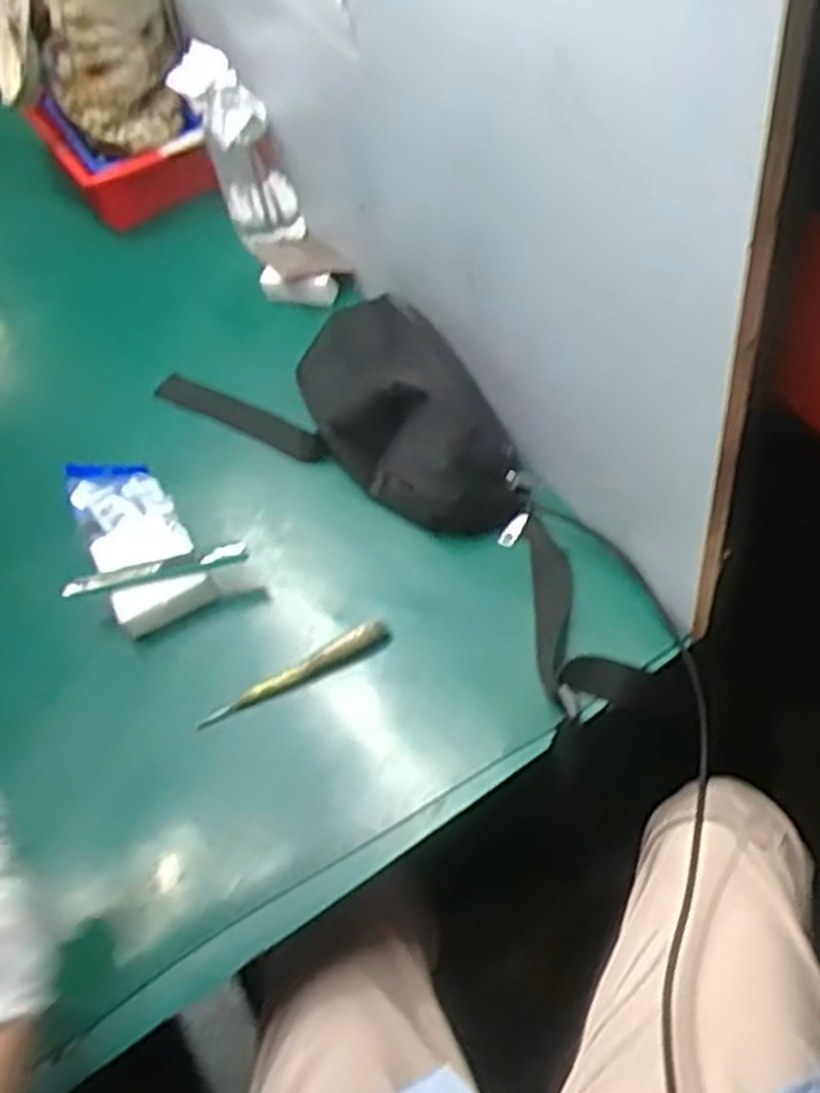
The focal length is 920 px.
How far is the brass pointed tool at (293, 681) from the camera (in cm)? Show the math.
Edge pixels: (196, 729), (387, 625)
Physical span parallel to the image plane ≈ 16.4 cm
Span in pixels = √((387 − 196)² + (729 − 625)²) = 217 px
Distance = focal length × physical span / span in pixels = 920 × 16.4 / 217 = 69.5 cm
